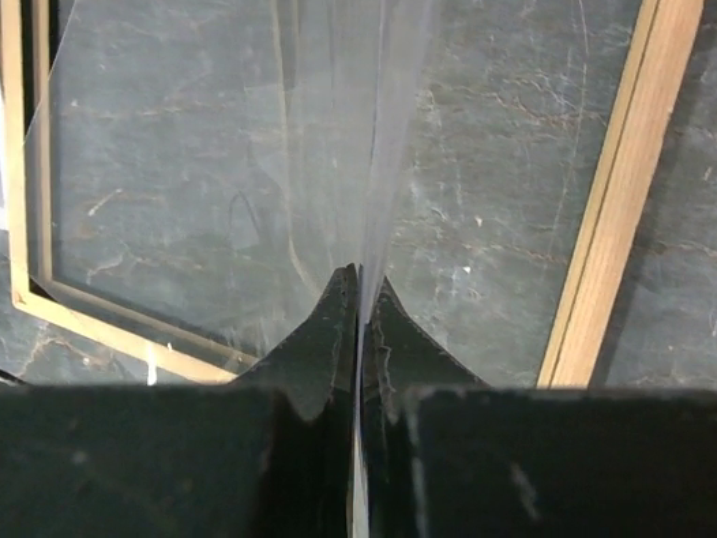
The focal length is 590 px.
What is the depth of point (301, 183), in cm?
29.3
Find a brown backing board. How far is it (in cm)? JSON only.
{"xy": [592, 292], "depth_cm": 25.1}
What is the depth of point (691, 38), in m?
0.219
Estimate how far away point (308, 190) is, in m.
0.292
